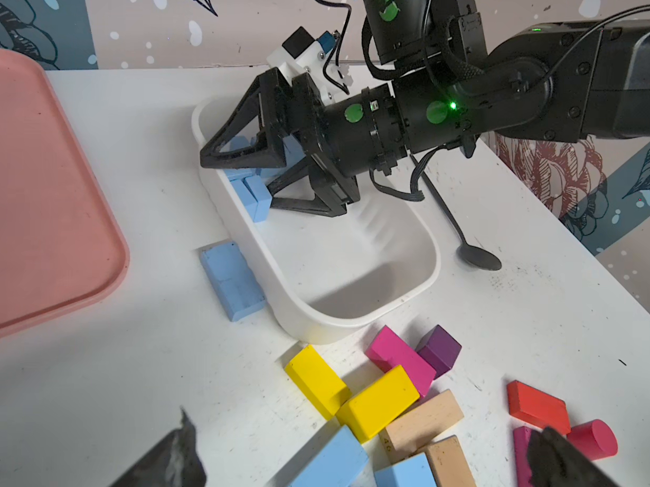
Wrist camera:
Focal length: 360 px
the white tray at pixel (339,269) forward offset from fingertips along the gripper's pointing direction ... 24 centimetres
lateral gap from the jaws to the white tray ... Left 2 centimetres
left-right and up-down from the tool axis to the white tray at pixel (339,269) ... Left 2 centimetres and down 10 centimetres
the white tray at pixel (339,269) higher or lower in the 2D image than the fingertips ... Higher
